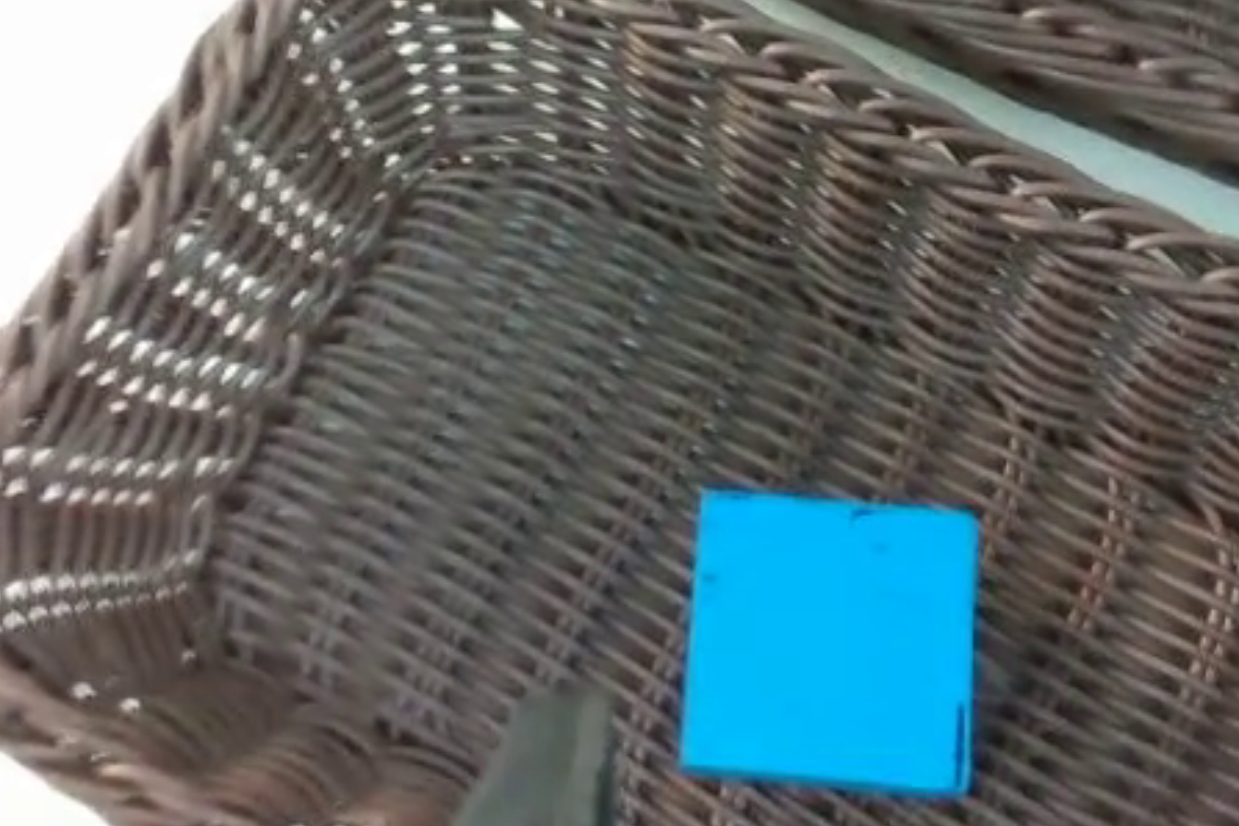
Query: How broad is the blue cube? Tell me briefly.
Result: Around 4.9 cm, I'd say.
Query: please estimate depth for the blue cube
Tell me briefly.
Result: Somewhere near 29.8 cm.
